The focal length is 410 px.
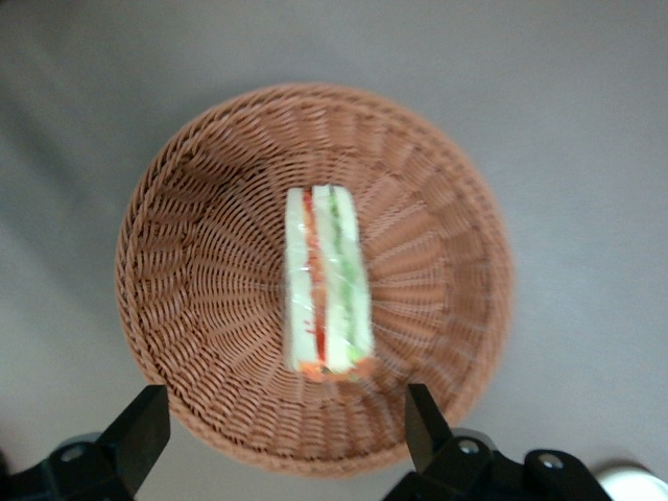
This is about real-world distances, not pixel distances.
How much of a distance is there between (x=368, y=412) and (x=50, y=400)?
31.7cm

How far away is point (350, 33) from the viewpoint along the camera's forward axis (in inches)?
12.20

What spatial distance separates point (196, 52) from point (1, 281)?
283 mm

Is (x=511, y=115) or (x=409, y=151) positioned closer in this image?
(x=409, y=151)

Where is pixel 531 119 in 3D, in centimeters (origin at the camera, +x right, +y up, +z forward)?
(14.8, 10.3, 30.5)

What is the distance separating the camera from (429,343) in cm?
33.3

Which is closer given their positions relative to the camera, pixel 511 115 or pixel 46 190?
pixel 511 115

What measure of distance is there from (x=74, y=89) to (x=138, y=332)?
21.5 cm

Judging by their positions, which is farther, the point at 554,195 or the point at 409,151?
the point at 554,195

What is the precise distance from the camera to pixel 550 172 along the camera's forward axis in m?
0.31

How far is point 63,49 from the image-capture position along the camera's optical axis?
1.107 ft

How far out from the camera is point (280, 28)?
31.5cm

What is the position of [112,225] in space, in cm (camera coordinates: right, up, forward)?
(-20.0, 2.7, 35.9)

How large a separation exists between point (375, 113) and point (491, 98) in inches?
4.11

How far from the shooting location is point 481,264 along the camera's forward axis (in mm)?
285

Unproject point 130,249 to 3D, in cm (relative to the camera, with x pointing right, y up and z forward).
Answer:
(-15.3, 0.4, 29.9)

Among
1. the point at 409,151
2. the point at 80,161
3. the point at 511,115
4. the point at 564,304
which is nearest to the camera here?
the point at 409,151

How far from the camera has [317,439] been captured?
0.33 m

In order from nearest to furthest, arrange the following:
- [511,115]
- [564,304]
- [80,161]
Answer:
[511,115] < [564,304] < [80,161]

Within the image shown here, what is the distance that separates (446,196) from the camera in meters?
0.29

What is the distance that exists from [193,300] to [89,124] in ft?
0.58

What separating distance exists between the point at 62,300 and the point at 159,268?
13.2 centimetres

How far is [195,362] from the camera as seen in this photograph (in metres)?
0.34
